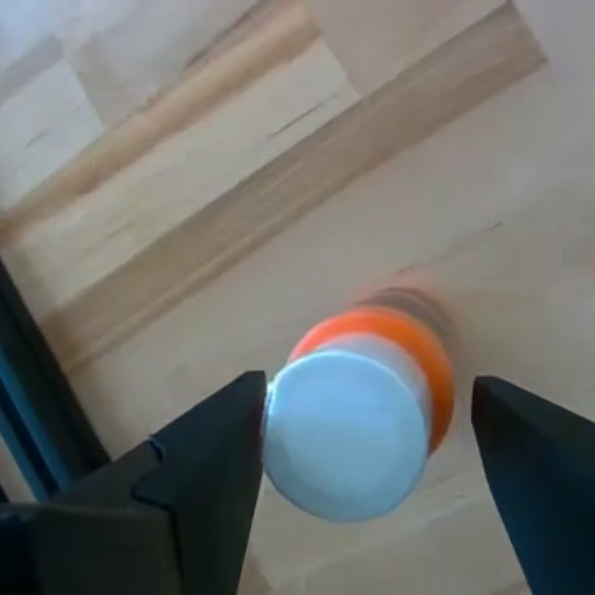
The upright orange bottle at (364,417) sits 27 mm from the gripper's fingertips.
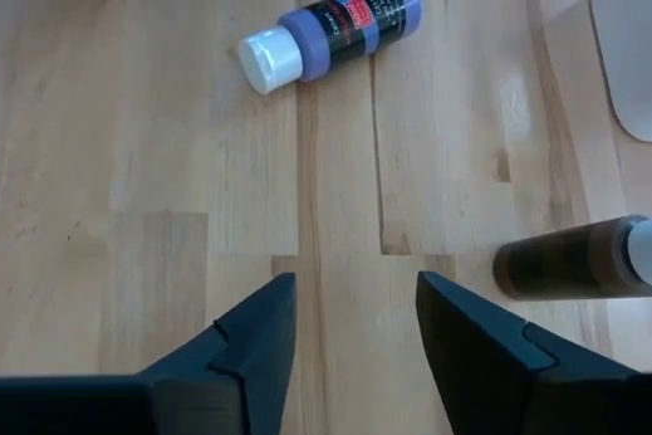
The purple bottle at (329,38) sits 139 mm from the gripper's fingertips.
